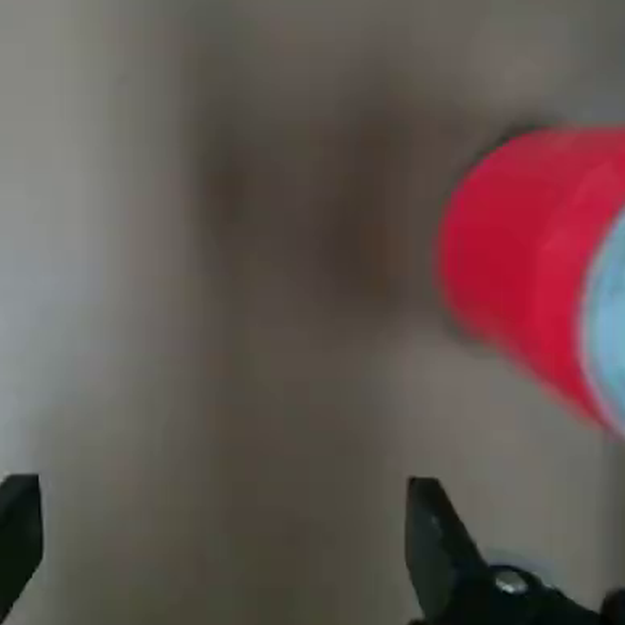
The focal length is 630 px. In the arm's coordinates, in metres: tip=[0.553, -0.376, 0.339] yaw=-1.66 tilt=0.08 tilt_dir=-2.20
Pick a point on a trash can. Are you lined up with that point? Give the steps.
Trash can: at (606, 298)
Spot straight below the gripper: (228, 274)
Gap right in the image ~ 0.182 m
Gap up in the image ~ 0.019 m (as if seen from straight overhead; perspective puts the point's pixel below the landing spot)
Image right, in the arm's axes = (cos(yaw), sin(yaw)) = (cos(-1.66), sin(-1.66)) = (-0.089, -0.996)
Image up, in the arm's axes = (-sin(yaw), cos(yaw)) = (0.996, -0.089)
Move = gap right * image right + gap up * image up = 0.182 * (-0.089, -0.996) + 0.019 * (0.996, -0.089) = (0.003, -0.183) m
Target = tip + move = (0.553, -0.376) + (0.003, -0.183) = (0.556, -0.559) m
Length of the move = sqrt(0.003**2 + (-0.183)**2) = 0.183 m
Lined up (within 0.02 m)? 0.183 >= 0.02, so no
